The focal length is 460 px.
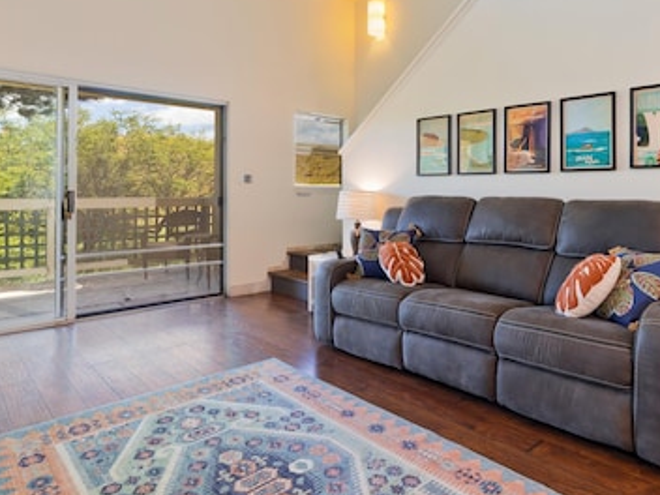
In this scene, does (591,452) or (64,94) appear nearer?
(591,452)

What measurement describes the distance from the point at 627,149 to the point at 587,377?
5.05ft

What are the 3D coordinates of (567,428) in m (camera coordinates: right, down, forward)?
(1.08, 0.80, 2.13)

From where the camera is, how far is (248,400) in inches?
98.9

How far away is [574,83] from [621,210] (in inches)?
38.5

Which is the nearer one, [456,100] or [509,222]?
[509,222]

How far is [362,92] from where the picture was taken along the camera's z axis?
563 centimetres

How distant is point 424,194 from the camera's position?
13.0ft

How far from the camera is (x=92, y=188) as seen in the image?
4101 mm

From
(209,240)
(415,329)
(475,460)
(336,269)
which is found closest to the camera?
(475,460)

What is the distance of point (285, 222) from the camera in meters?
5.30

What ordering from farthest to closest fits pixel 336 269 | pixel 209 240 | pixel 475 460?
pixel 209 240 > pixel 336 269 > pixel 475 460

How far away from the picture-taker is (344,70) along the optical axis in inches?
221

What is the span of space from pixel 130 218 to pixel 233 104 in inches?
60.4

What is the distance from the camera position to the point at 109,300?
14.3ft

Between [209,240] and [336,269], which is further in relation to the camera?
[209,240]

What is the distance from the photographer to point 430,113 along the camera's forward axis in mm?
3820

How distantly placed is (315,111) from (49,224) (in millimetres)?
2973

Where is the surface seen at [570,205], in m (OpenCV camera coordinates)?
(1.51, -0.28, 2.77)

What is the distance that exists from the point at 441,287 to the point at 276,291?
8.20 feet

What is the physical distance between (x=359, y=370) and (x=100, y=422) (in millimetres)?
1404

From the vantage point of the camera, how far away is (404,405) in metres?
2.48

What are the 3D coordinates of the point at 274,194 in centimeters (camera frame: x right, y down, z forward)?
(-61, -64, 518)
